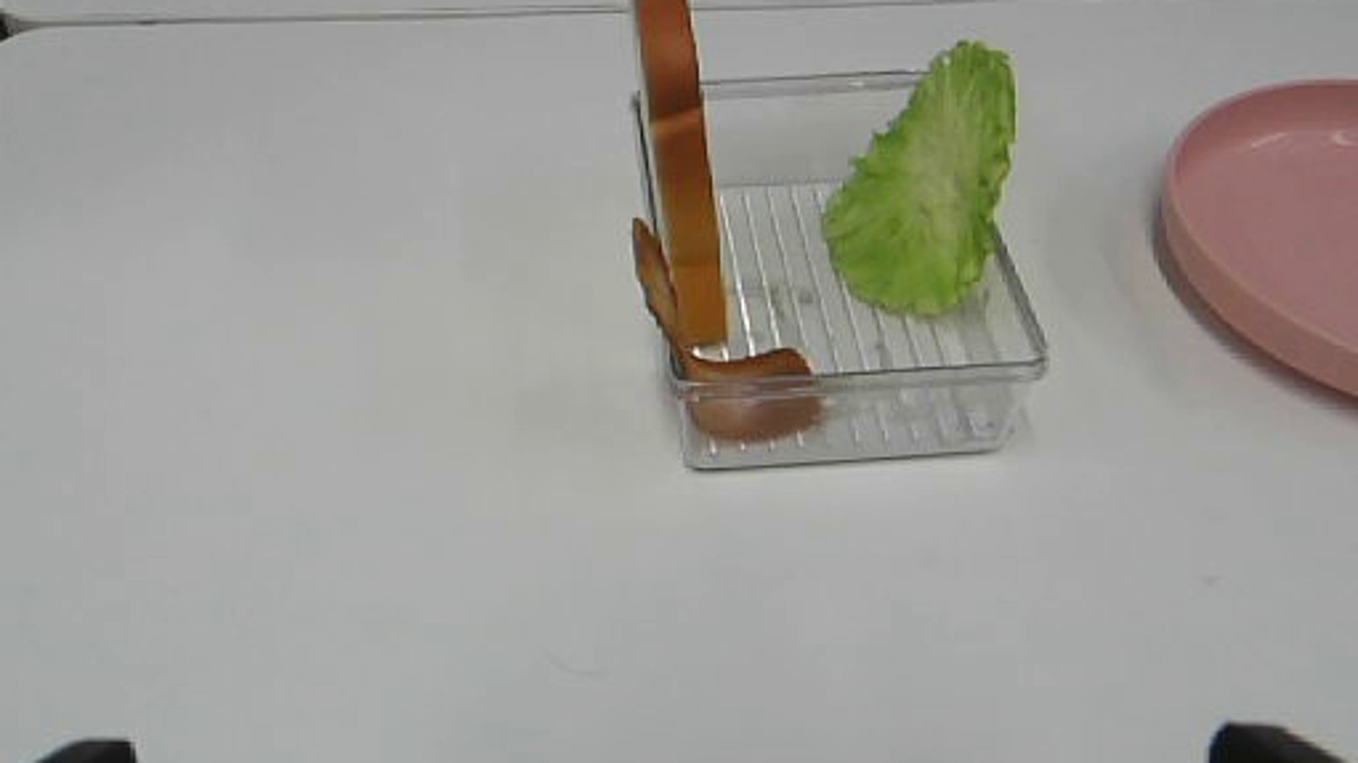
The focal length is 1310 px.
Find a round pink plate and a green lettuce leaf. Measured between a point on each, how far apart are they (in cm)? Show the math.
Round pink plate: pixel (1343, 216), depth ~ 57.7 cm
Green lettuce leaf: pixel (918, 203), depth ~ 53.2 cm
Difference across the image ~ 19.3 cm
Depth difference = 57.7 - 53.2 = 4.5 cm
Straight-line distance = sqrt(difference across the image**2 + depth difference**2) = sqrt(19.3**2 + 4.5**2) = 19.8 cm
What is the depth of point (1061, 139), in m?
0.62
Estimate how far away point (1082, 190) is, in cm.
59.9
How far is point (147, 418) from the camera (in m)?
0.49
